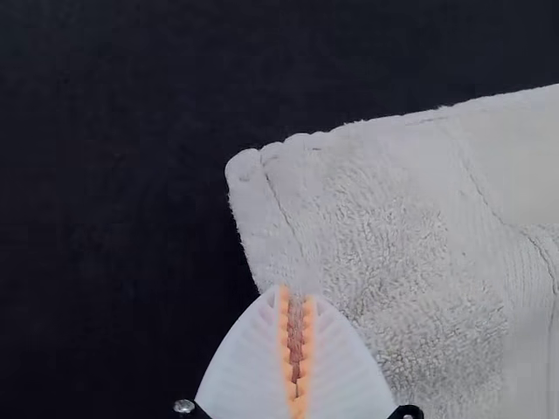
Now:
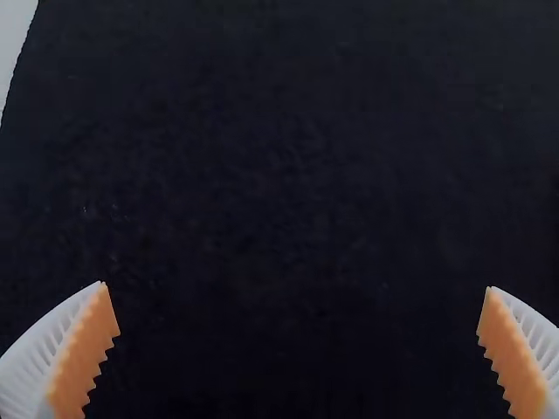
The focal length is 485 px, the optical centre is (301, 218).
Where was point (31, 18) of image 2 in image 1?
out of view
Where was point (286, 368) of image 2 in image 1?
out of view
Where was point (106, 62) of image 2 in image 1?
out of view
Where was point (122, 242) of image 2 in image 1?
out of view
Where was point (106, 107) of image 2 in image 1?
out of view
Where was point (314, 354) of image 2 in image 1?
out of view
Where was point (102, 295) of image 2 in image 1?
on the gripper
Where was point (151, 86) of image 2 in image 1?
out of view
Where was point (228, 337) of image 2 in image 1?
out of view
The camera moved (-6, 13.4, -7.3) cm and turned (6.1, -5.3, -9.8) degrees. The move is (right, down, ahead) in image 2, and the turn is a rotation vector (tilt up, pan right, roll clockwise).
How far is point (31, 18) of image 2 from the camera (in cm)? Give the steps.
In image 1: out of view, so can't triangulate
Estimated depth ~ 23.4 cm
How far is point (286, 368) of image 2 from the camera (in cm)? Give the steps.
In image 1: out of view, so can't triangulate
Estimated depth ~ 15.2 cm
